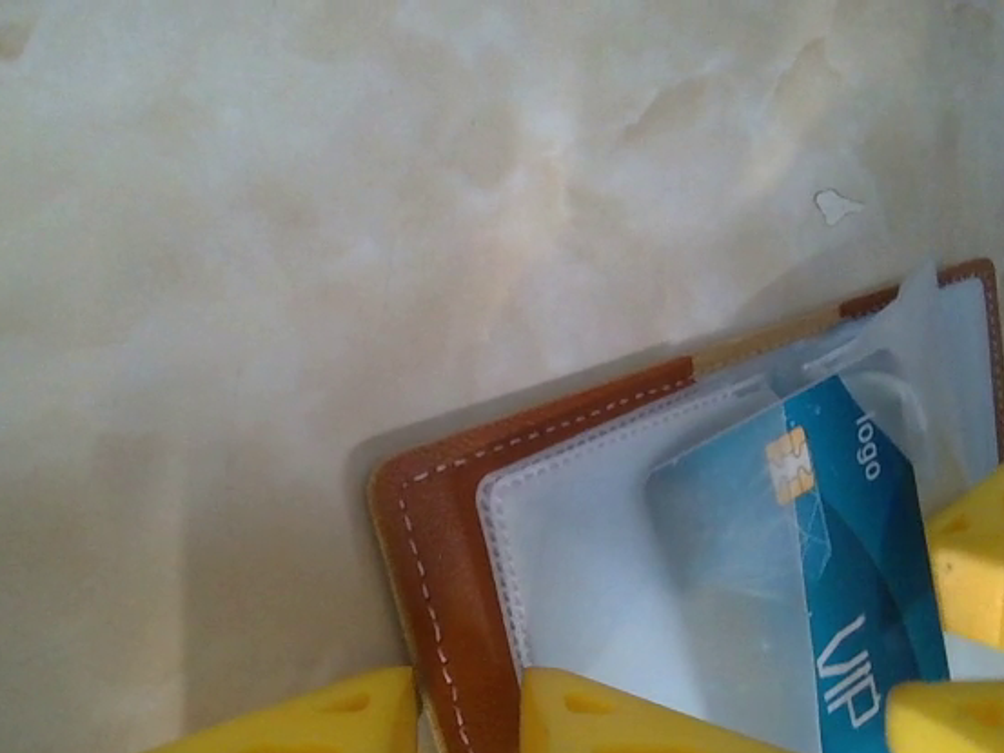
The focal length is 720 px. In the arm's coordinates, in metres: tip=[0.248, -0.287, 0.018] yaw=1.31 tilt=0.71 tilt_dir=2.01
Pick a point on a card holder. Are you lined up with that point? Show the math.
Card holder: at (438, 599)
Going straight down, the gripper lands at: (468, 702)
Error right in the image ≈ -0.005 m
Error up in the image ≈ 0.014 m
Image right, in the arm's axes = (cos(yaw), sin(yaw)) = (cos(1.31), sin(1.31)) = (0.258, 0.966)
Image up, in the arm's axes = (-sin(yaw), cos(yaw)) = (-0.966, 0.258)
Move = error right × image right + error up × image up = -0.005 × (0.258, 0.966) + 0.014 × (-0.966, 0.258) = (-0.015, -0.001) m
New position = tip + move = (0.248, -0.287) + (-0.015, -0.001) = (0.233, -0.288) m
Distance to move = √((-0.015)² + (-0.001)²) = 0.015 m
Lined up (within 0.02 m)? 0.015 < 0.02, so yes
